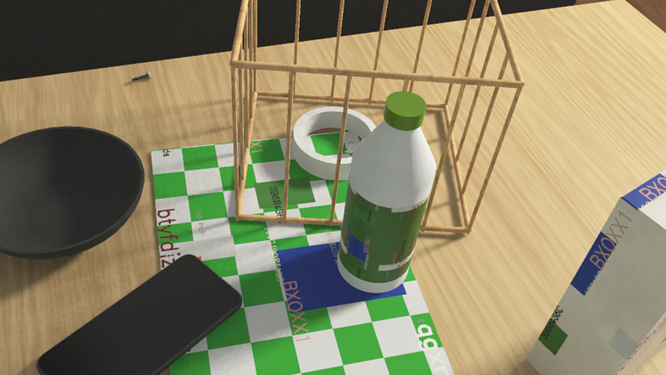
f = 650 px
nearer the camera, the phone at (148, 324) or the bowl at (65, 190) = phone
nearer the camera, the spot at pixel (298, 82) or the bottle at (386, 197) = bottle at (386, 197)
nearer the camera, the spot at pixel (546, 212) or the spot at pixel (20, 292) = spot at pixel (20, 292)
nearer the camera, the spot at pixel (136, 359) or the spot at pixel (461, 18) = spot at pixel (136, 359)
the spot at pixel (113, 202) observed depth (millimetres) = 631
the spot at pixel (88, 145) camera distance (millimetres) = 650
